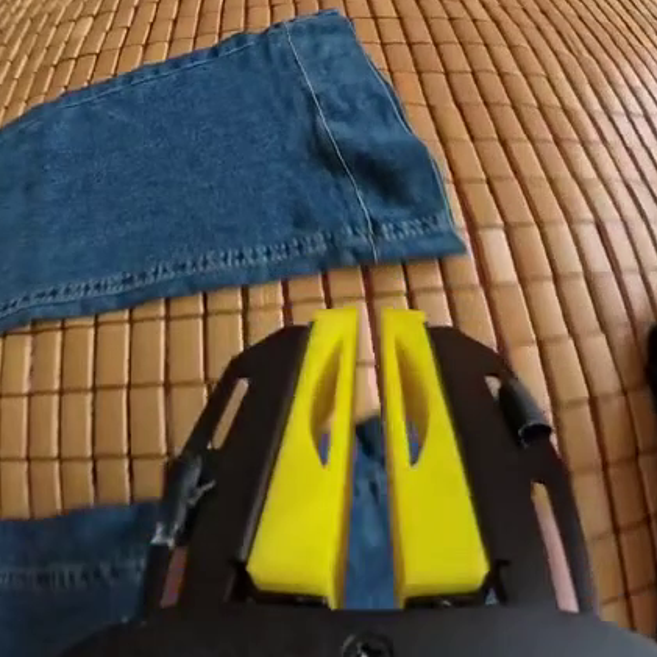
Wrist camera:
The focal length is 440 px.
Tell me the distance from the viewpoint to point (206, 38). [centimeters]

Around 34.3 centimeters

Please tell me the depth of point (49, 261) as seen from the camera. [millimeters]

Around 261 millimeters

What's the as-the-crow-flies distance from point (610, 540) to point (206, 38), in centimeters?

Around 49.7 centimeters

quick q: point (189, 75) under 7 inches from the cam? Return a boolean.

False

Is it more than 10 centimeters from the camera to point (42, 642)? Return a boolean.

True

